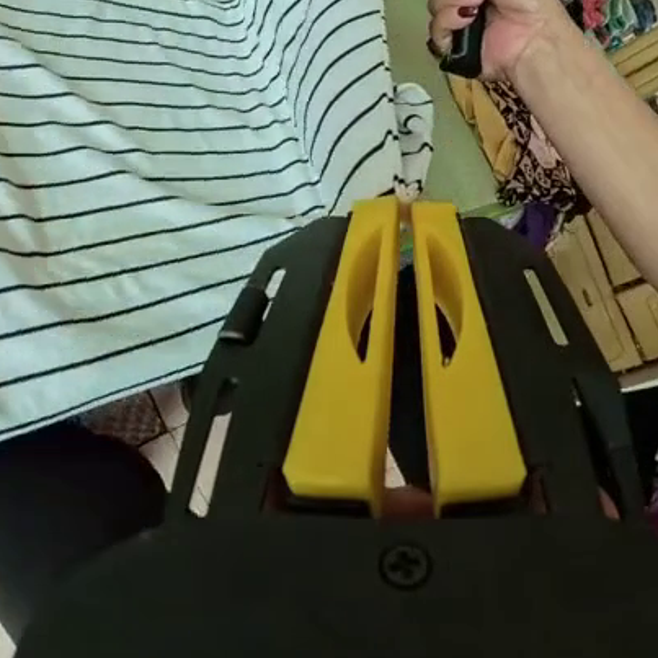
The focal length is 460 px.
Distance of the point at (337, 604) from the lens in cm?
5.3 centimetres from the camera.
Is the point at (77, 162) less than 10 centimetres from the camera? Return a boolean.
False
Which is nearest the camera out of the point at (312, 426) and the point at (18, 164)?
Closer: the point at (312, 426)
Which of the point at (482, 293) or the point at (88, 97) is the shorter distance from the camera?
Pretty sure it's the point at (482, 293).
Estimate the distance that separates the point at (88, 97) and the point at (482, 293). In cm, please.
About 30.6 centimetres.
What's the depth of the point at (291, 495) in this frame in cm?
The camera is 7.2 centimetres from the point at (291, 495).
